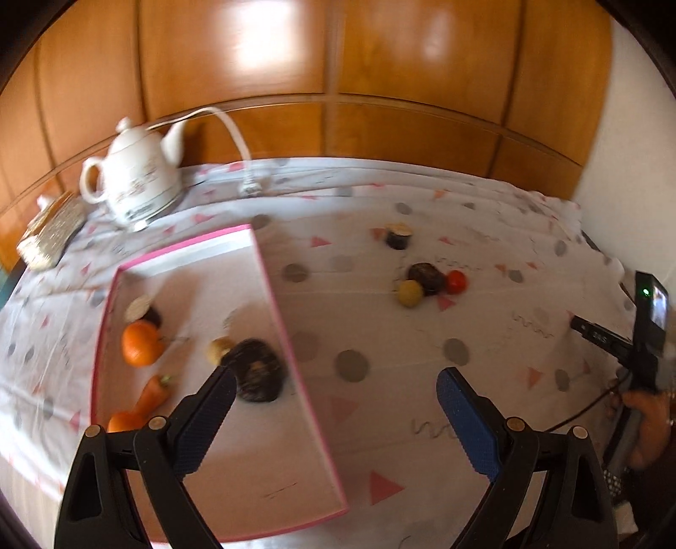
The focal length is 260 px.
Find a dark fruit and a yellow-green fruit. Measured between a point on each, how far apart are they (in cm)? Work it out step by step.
Dark fruit: at (256, 372), depth ≈ 17.2 cm
Yellow-green fruit: at (410, 294), depth ≈ 25.3 cm
Difference across the image ≈ 14.2 cm
Depth difference = 25.3 − 17.2 = 8.1 cm
Distance = √(difference across the image² + depth difference²) = √(14.2² + 8.1²) = 16.3 cm
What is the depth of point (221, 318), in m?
0.23
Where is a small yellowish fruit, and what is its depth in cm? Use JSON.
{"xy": [219, 349], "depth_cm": 18.7}
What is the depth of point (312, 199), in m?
0.37
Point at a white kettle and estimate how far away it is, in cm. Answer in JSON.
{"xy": [137, 182], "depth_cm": 29.8}
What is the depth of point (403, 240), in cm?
31.9
